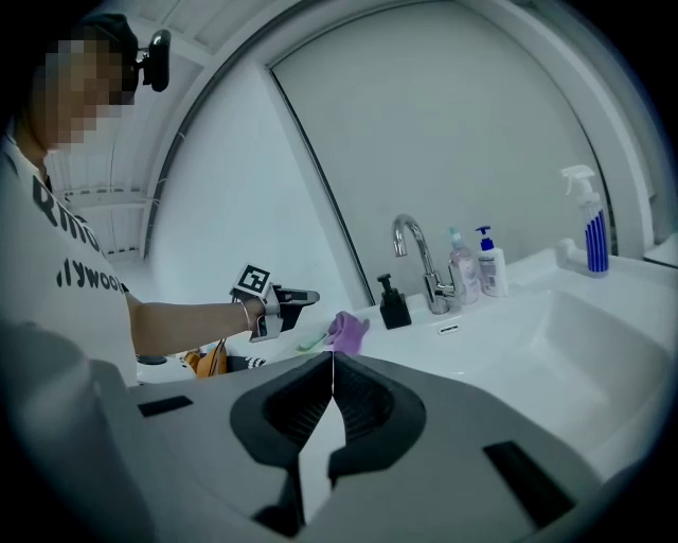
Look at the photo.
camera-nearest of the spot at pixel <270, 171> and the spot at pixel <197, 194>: the spot at pixel <270, 171>
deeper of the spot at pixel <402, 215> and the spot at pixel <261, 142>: the spot at pixel <261, 142>
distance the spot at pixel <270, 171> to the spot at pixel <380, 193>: 18.0 inches
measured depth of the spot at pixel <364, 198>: 24.2 inches
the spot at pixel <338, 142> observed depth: 23.6 inches
